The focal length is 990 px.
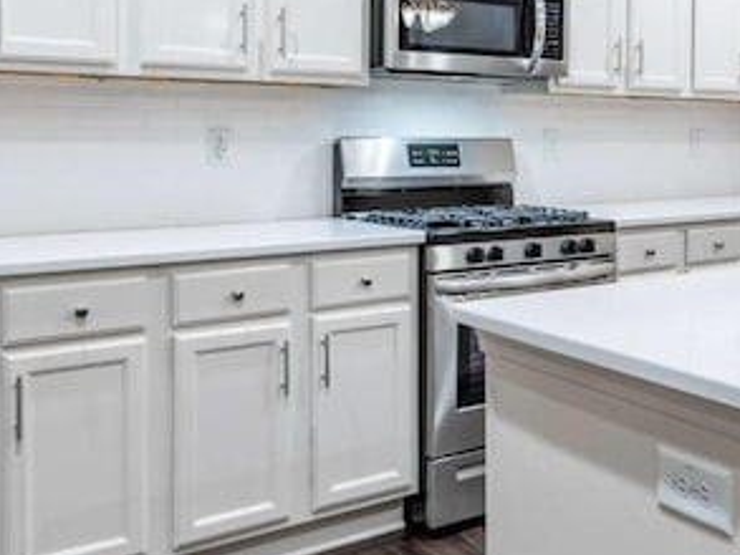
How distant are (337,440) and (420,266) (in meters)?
0.57

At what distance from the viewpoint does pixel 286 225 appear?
11.0 feet

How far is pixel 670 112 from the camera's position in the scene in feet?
14.7

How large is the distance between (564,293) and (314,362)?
120 centimetres

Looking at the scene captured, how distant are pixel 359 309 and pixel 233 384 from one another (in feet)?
1.40

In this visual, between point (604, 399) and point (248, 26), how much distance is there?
76.4 inches

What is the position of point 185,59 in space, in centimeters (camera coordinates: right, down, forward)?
(-53, -65, 300)

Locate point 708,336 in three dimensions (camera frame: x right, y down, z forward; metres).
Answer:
(0.52, 0.09, 1.47)

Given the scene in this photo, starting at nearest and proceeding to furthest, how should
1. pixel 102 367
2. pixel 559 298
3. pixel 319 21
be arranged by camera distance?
pixel 559 298, pixel 102 367, pixel 319 21

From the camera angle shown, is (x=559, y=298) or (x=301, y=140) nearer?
(x=559, y=298)

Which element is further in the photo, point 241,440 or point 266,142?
point 266,142

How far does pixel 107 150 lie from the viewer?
128 inches

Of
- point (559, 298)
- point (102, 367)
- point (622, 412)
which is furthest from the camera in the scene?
point (102, 367)

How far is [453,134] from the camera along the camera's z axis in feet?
12.5

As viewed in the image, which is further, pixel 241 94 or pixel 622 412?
pixel 241 94

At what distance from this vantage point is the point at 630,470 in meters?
1.51

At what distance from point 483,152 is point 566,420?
7.67ft

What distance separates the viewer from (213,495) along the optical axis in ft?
9.30

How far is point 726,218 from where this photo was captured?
3802mm

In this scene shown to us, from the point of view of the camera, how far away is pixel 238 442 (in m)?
2.85

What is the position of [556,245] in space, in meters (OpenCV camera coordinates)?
(0.64, -0.11, 3.31)

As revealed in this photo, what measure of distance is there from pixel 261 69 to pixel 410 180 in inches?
30.4

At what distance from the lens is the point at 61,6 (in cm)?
282
